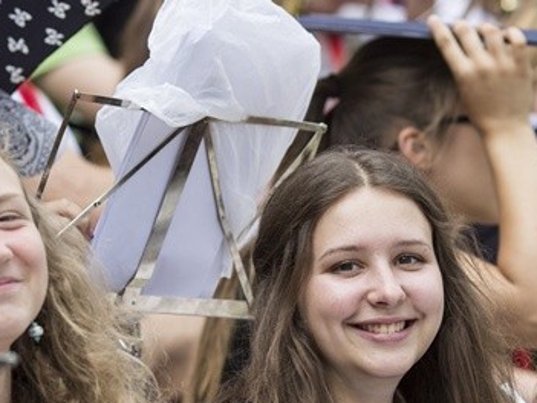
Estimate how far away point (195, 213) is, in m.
6.52
